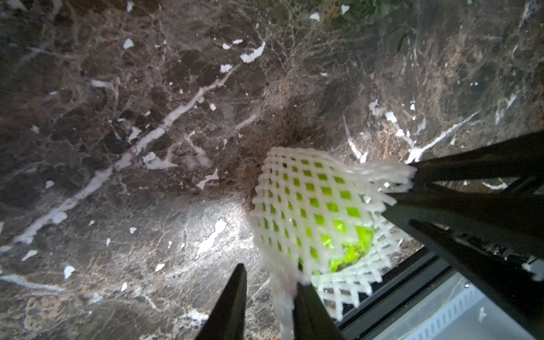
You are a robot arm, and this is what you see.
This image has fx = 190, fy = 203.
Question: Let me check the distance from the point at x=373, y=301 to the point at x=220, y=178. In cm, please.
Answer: 22.1 centimetres

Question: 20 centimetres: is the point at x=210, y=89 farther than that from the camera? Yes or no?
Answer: no

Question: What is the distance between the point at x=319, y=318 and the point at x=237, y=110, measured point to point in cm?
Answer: 12.3 centimetres

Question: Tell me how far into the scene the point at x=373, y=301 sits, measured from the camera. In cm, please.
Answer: 21.9 centimetres

